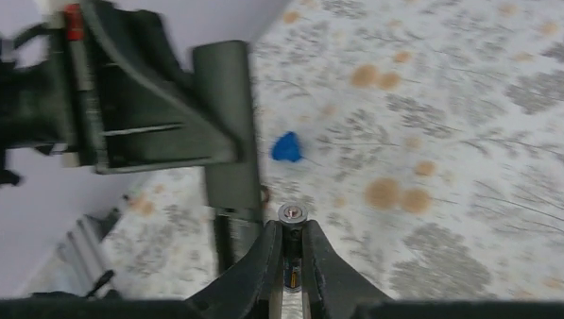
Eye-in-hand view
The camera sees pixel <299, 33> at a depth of 68 centimetres.
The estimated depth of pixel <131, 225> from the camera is 69 centimetres.
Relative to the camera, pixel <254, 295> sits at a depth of 8 centimetres.
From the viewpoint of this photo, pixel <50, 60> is 24 centimetres away.
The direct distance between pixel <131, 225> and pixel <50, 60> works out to 49 centimetres.
